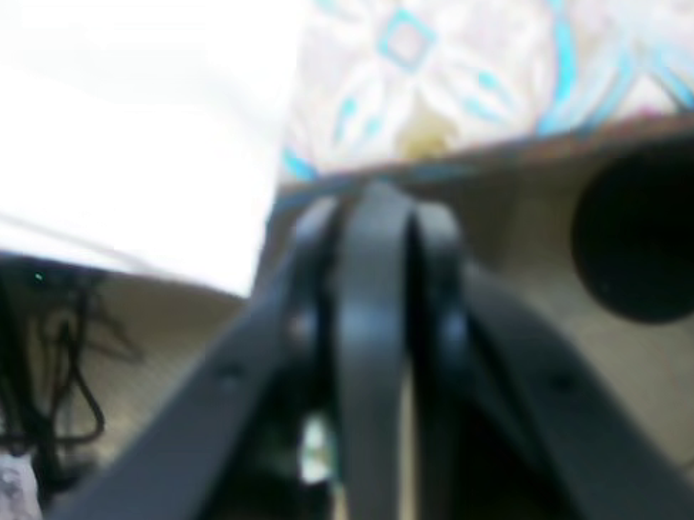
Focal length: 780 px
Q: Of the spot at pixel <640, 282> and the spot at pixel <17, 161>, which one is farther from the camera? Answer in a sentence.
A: Between the spot at pixel <17, 161> and the spot at pixel <640, 282>, the more distant from the lens is the spot at pixel <640, 282>.
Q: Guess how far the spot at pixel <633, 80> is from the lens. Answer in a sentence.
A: The range from the camera to the spot at pixel <633, 80> is 0.205 metres.
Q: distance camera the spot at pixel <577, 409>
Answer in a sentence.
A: The spot at pixel <577, 409> sits 0.077 metres from the camera.
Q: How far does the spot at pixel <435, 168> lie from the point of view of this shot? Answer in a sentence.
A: The picture puts the spot at pixel <435, 168> at a depth of 0.210 metres.
